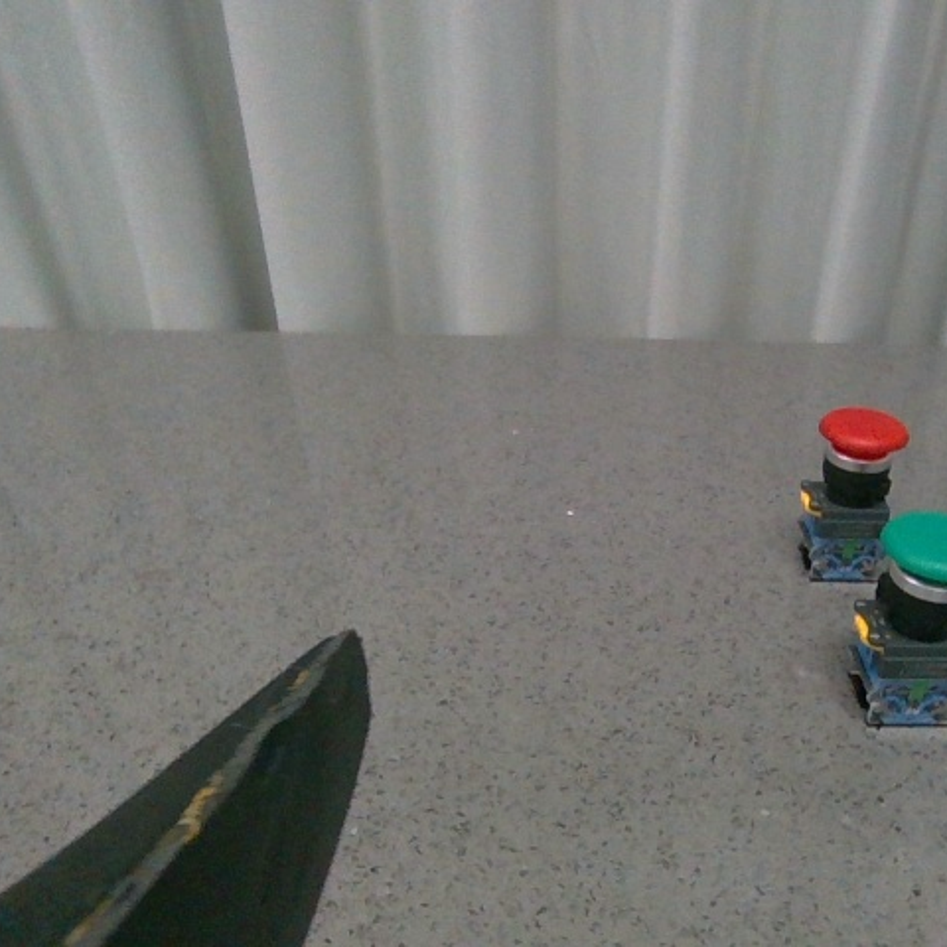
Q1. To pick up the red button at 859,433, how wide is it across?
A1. Around 3.6 cm across.

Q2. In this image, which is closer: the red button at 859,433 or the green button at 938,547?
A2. It's the green button.

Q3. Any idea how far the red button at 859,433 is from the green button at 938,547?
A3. Just about 8.7 cm.

